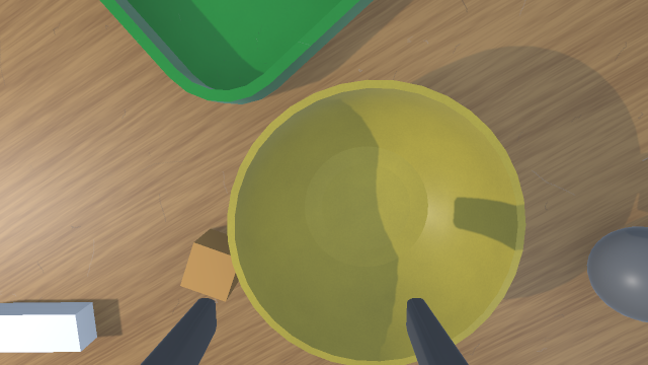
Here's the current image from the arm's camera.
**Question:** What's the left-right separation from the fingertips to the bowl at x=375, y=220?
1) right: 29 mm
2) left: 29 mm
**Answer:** 1

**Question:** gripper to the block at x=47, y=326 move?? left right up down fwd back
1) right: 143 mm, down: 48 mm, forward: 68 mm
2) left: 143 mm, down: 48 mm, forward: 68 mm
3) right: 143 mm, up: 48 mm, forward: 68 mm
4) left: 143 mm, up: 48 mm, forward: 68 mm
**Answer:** 2

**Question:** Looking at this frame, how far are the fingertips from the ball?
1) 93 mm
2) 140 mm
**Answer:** 2

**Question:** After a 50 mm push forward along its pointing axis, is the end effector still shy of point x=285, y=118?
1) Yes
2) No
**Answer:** 2

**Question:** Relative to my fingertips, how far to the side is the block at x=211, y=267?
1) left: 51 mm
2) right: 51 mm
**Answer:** 1

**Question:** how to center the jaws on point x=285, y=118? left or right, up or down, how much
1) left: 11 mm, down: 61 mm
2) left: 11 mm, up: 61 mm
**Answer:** 2

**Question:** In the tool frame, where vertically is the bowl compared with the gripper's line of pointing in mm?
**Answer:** up: 9 mm

